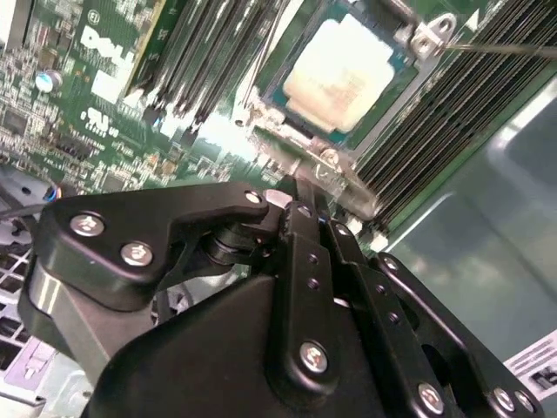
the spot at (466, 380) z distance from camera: 9 centimeters.
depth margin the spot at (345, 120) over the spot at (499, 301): 3 centimeters.
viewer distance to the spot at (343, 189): 20 centimeters.
